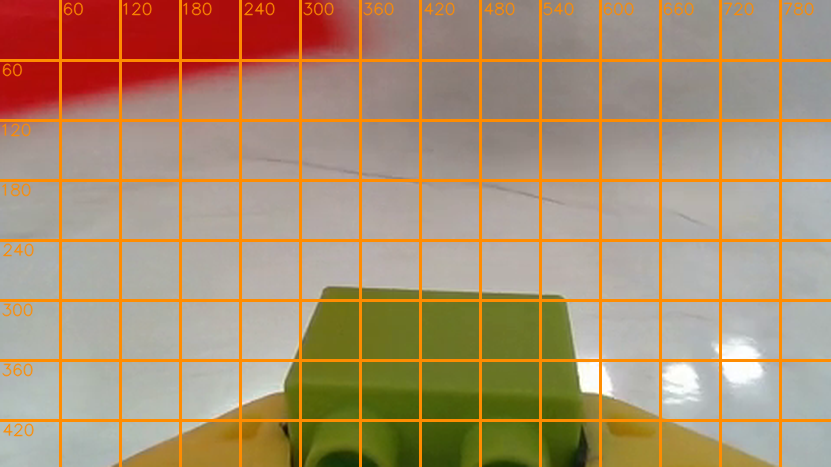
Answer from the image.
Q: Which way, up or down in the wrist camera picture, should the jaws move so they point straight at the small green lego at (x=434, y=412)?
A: Up
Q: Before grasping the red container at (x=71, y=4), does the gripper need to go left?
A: Yes
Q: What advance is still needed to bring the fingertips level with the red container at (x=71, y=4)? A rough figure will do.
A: 37 mm
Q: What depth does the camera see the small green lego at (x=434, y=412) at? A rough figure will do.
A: 70 mm
